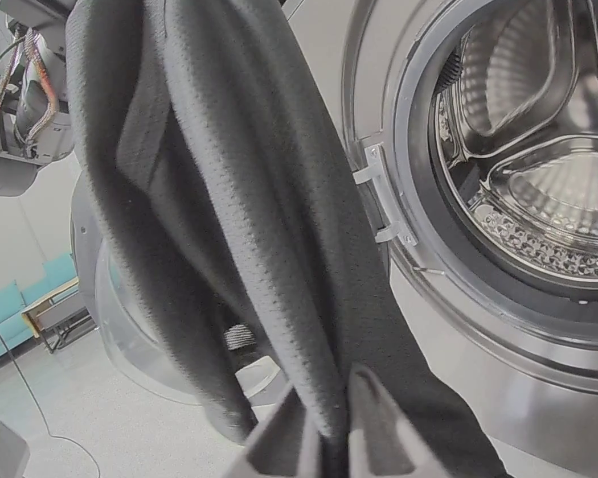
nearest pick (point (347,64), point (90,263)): Point (347,64)
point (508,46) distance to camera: 34.0 centimetres
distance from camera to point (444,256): 31.3 centimetres
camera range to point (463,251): 31.5 centimetres
